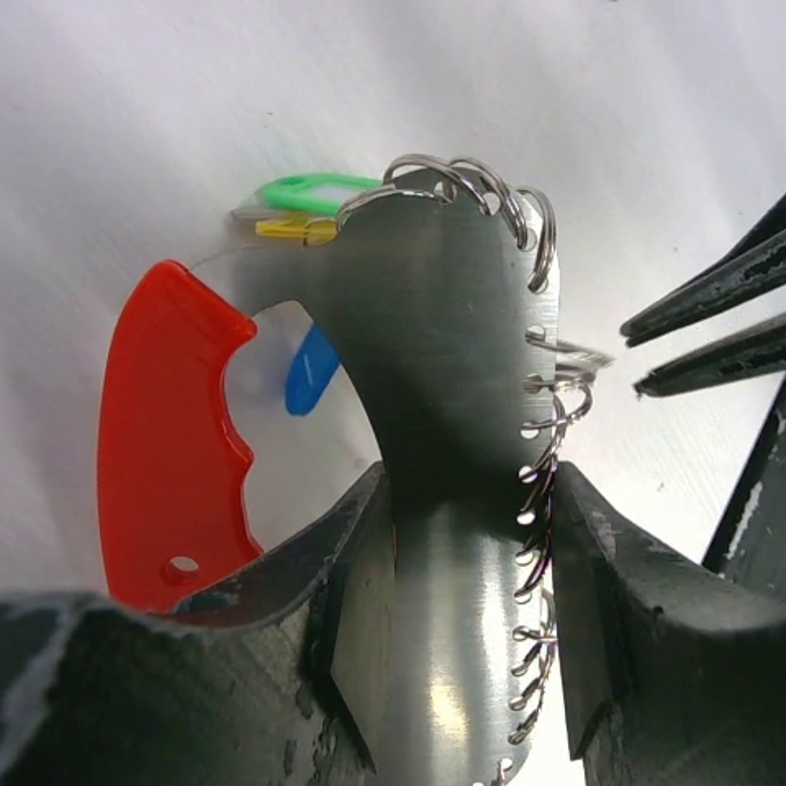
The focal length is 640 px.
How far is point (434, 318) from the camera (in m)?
0.118
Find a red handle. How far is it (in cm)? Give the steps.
Location: (172, 454)
Edge pixels: (99, 437), (236, 433)
Span in the image = √((236 - 99)² + (437 - 433)²) = 137 px
Real span ≈ 2.3 cm
Depth = focal length · real span / span in the image = 640 · 2.3 / 137 = 10.7 cm
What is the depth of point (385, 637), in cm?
11.5
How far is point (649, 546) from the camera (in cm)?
9.3
